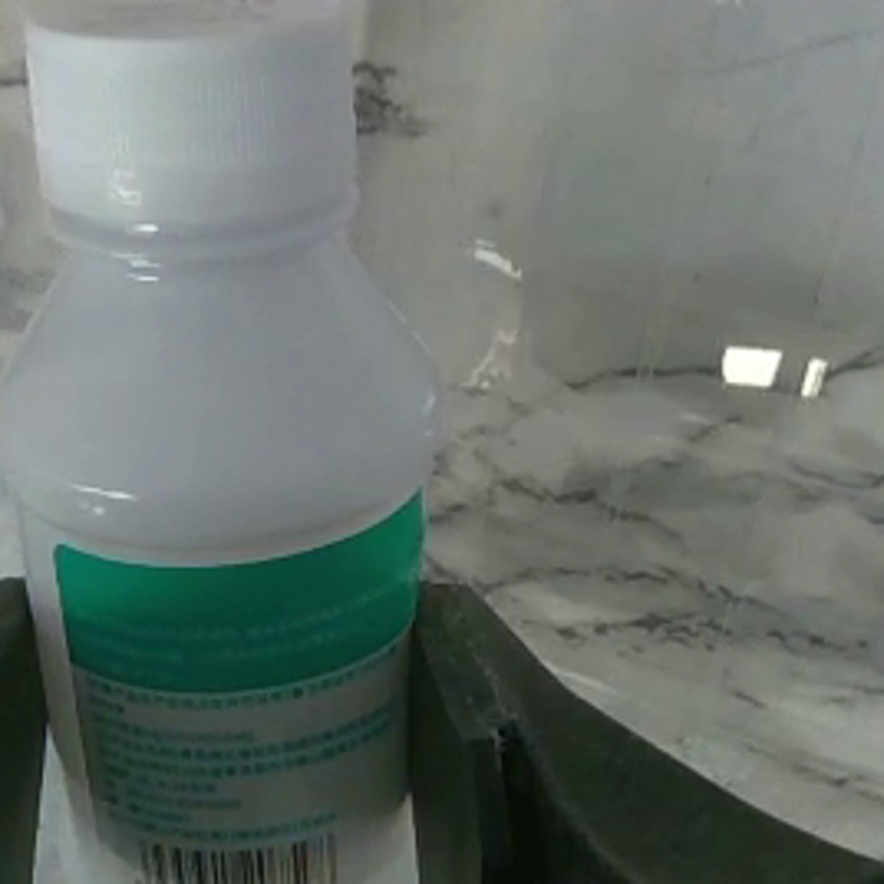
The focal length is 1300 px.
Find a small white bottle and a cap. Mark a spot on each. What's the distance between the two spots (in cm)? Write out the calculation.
Small white bottle: at (209, 433), depth ≈ 11.3 cm
Cap: at (189, 103), depth ≈ 10.5 cm
Gap across the image ≈ 2.7 cm
Depth gap = 11.3 - 10.5 = 0.8 cm
Distance = sqrt(gap across the image^2 + depth gap^2) = sqrt(2.7^2 + 0.8^2) = 2.8 cm
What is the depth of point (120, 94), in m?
0.105
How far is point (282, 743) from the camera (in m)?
0.126
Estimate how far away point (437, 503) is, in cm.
22.5
